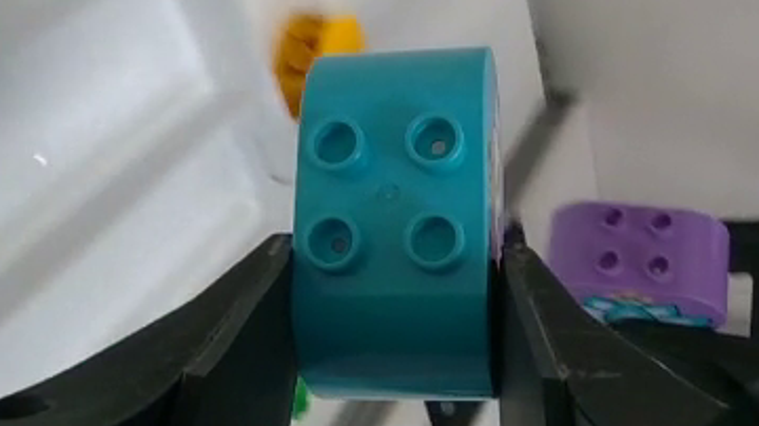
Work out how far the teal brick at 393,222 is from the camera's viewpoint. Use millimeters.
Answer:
It's 134 mm away.
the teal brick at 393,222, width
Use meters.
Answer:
It's about 0.033 m across.
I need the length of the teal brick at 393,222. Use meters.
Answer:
About 0.058 m, I think.
